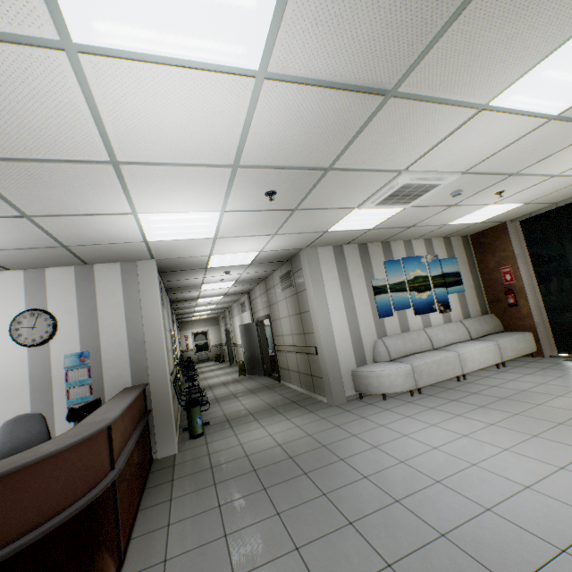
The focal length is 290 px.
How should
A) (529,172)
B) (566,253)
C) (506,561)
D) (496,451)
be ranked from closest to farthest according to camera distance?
(506,561) < (496,451) < (529,172) < (566,253)

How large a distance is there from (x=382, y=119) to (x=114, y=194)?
2571 millimetres

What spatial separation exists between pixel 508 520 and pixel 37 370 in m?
5.88

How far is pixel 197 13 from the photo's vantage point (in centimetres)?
138

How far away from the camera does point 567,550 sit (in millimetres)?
1867

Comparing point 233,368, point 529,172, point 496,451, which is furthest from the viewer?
point 233,368

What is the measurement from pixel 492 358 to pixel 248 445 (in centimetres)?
540

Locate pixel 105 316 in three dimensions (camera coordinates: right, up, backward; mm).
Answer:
(-2996, -510, -4734)

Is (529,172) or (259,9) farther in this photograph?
(529,172)

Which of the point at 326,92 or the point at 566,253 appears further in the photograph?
the point at 566,253

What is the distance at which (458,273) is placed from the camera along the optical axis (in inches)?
295

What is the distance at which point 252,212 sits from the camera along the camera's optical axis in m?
3.82

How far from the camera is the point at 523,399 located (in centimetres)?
442

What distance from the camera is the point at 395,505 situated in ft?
8.41

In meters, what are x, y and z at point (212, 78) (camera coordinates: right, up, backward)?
(-0.45, 1.26, -1.74)

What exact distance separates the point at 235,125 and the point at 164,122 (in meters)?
0.50

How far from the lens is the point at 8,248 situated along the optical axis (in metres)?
3.63

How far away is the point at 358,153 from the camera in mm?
2846

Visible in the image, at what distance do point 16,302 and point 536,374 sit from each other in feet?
30.0

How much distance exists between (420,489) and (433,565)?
2.80 feet

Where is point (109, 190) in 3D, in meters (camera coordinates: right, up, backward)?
(-1.69, 0.91, -2.74)

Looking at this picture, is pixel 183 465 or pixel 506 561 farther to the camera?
pixel 183 465

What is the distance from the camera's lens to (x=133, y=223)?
354cm
